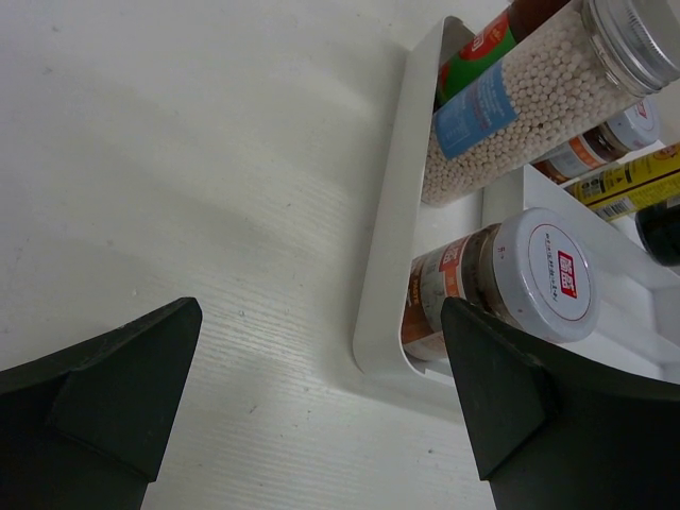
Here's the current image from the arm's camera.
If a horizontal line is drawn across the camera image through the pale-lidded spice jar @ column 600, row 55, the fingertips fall below it.
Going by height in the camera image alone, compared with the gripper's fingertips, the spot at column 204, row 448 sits lower.
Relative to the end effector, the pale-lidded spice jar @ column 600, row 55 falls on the right.
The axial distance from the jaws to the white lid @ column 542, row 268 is 2.7 centimeters.
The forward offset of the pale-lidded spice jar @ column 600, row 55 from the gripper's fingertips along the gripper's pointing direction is 10.0 centimeters.
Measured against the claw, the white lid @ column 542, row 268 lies right.
